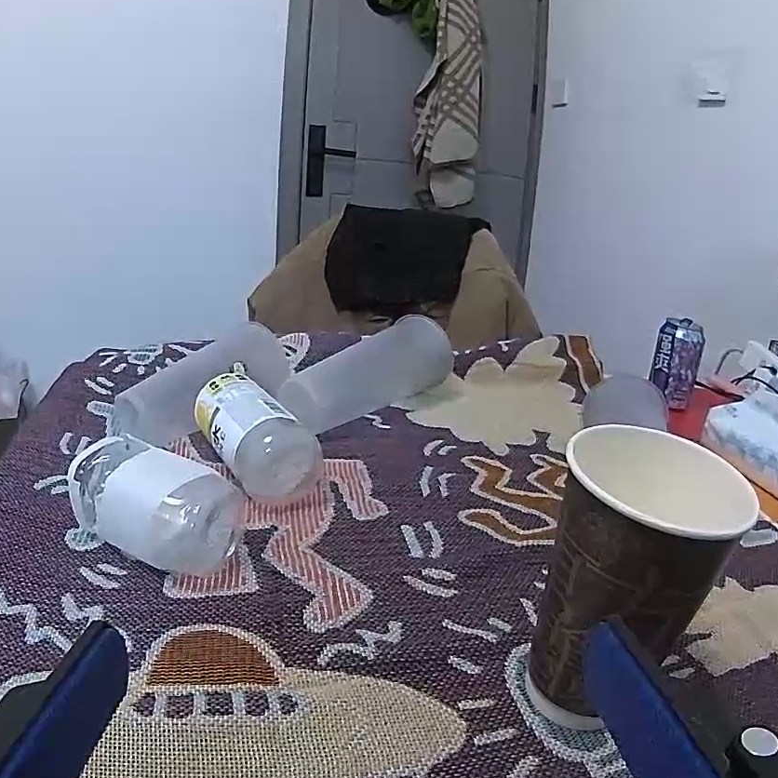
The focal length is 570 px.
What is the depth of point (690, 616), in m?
0.208
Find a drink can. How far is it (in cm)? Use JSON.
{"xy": [680, 340], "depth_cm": 63.6}
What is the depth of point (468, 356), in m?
0.677
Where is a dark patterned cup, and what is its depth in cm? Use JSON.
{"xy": [609, 558], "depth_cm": 20.1}
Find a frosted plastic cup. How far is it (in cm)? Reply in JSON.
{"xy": [391, 365], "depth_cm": 57.6}
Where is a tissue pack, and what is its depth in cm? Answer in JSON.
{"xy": [763, 433], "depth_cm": 50.2}
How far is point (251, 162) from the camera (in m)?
1.623
